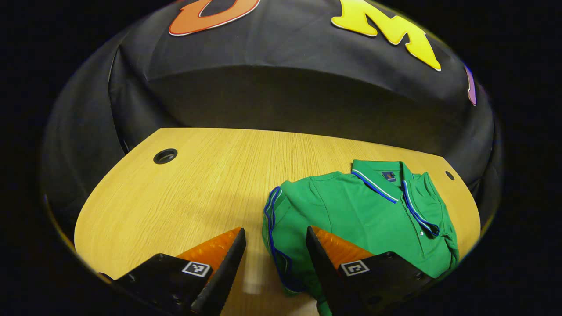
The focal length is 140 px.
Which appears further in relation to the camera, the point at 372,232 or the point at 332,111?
the point at 332,111

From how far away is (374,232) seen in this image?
135 millimetres

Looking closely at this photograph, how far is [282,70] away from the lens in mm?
207

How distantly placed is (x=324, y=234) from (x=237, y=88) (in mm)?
300

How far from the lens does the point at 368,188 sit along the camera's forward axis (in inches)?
7.75

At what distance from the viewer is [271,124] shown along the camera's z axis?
0.30 m

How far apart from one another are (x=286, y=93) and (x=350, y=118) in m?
0.15

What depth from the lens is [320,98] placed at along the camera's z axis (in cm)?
24.3

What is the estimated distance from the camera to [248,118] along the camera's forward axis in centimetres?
29.1

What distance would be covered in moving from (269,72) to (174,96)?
0.23 metres

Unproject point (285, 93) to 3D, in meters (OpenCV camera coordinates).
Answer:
(0.011, -0.145, 0.243)

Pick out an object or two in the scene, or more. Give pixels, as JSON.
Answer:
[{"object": "green shirt", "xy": [351, 210]}, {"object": "wooden table", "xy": [197, 184]}]

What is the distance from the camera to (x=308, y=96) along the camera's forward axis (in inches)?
9.58

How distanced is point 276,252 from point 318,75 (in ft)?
1.03

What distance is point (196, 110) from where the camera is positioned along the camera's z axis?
0.27 m

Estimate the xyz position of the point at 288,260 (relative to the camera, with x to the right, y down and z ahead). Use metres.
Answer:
(0.009, 0.126, 0.116)

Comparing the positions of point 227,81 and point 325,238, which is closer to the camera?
point 325,238

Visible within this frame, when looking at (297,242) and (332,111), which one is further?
(332,111)
